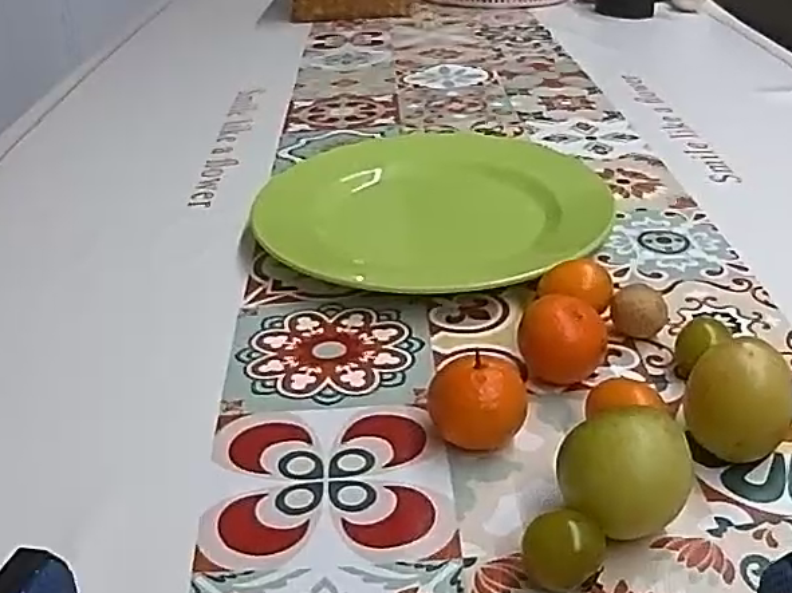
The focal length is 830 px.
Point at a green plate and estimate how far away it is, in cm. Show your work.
Pixel: (414, 214)
Endpoints: (251, 213), (613, 213)
Size in the image = 613 - 251 = 362 px
Real size ≈ 21.7 cm
Depth = focal length × real size / size in the image = 830 × 21.7 / 362 = 49.8 cm
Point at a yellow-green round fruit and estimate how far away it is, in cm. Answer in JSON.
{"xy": [743, 388], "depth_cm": 30.4}
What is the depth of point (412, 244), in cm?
48.2
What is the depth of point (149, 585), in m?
0.279
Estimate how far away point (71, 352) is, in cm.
40.8
